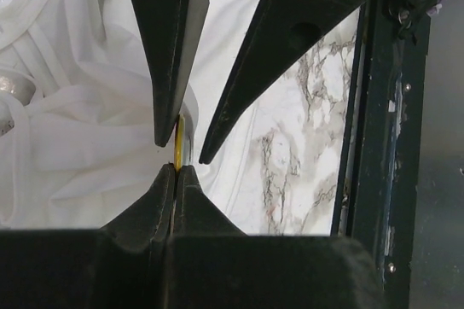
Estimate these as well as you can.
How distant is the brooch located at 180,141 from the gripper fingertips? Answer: approx 1.5 centimeters
